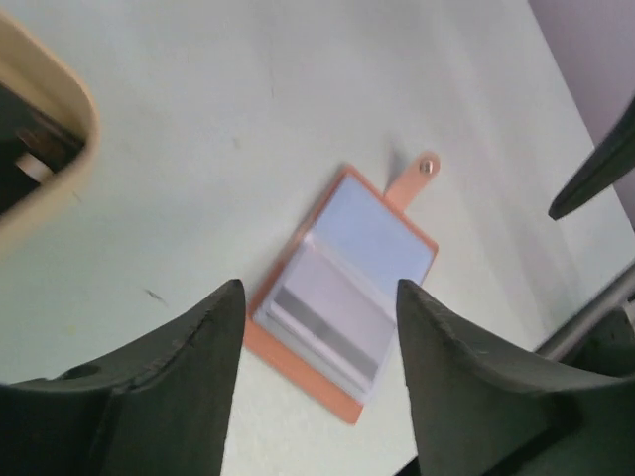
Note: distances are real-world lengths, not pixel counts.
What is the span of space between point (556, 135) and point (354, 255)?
37.9 centimetres

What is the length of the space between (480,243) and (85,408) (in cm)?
38.6

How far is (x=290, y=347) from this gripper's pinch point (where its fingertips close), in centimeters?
12.3

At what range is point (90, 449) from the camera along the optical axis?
0.187 feet

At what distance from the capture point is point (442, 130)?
1.346 ft

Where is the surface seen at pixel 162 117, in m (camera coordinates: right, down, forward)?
(-0.097, -0.075, 0.267)

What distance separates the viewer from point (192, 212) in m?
0.26

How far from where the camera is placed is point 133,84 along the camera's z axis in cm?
26.4

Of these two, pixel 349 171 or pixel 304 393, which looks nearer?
pixel 304 393

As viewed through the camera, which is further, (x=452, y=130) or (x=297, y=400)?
(x=452, y=130)

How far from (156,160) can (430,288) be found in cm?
22.6

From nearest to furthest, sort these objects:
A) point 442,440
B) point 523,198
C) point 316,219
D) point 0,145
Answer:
point 442,440, point 0,145, point 316,219, point 523,198

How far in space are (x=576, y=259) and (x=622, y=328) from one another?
3.53 inches

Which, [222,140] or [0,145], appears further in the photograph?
[222,140]

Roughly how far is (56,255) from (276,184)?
0.14m

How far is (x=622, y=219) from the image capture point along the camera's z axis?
22.07 inches

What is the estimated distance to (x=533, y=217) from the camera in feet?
1.48

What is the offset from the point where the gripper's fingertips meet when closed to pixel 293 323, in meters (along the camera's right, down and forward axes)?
(-0.016, 0.034, 0.112)

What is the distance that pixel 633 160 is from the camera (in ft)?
0.53

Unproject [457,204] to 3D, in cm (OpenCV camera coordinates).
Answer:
(13.0, -3.1, 39.2)

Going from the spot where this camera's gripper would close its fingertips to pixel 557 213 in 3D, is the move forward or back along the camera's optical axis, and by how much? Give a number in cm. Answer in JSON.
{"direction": "forward", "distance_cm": 2.2}

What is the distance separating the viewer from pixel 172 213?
0.25 meters

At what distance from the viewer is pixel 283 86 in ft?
1.06

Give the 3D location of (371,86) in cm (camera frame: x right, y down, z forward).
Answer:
(4.8, -13.3, 37.4)

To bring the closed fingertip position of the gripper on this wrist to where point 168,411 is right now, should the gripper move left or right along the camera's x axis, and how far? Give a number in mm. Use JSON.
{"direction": "left", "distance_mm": 28}

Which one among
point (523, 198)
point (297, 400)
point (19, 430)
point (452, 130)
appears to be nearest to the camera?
point (19, 430)

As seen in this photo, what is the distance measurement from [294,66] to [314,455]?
0.913 feet
